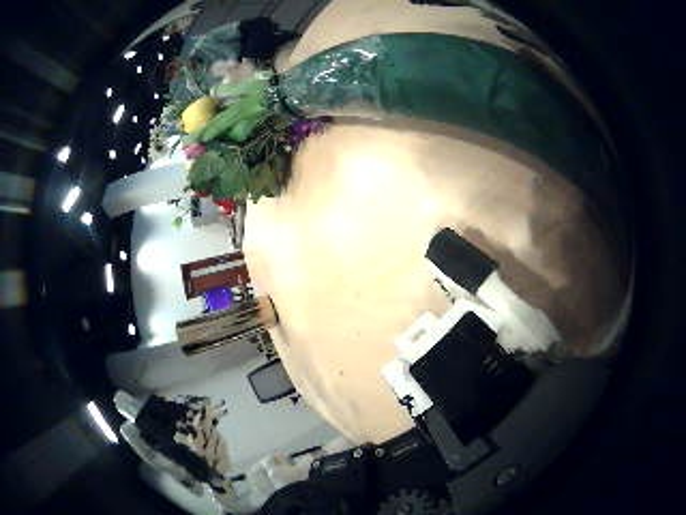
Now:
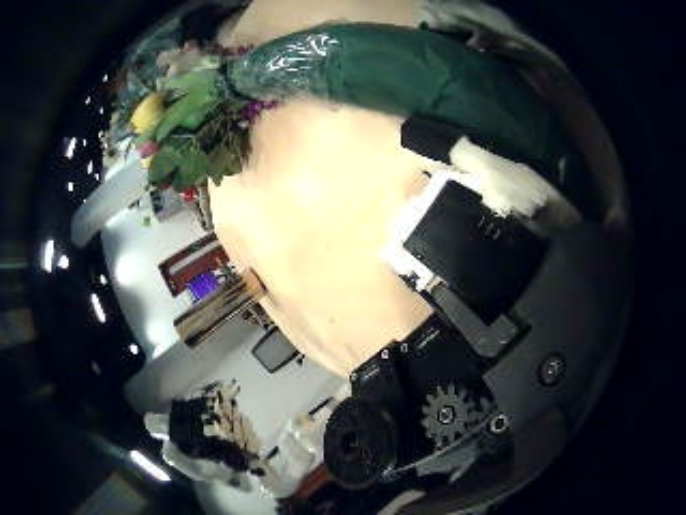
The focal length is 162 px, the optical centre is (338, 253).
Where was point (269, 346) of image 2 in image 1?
[266, 376]
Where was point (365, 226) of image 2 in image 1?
[402, 278]
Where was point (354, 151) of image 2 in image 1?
[401, 192]
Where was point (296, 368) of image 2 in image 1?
[290, 405]
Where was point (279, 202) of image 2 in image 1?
[310, 237]
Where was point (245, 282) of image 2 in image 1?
[260, 308]
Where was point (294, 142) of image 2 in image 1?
[337, 177]
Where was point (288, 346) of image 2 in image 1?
[286, 382]
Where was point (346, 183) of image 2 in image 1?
[387, 227]
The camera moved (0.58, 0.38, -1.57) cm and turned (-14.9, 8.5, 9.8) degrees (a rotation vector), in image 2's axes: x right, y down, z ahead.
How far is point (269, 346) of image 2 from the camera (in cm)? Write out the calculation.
Same point in image 1: (266, 376)
Lens distortion: too large to triangulate
Depth by eye: about 175.8 cm
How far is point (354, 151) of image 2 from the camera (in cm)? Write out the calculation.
Same point in image 1: (401, 192)
Lens distortion: too large to triangulate
Depth by eye: about 10.0 cm
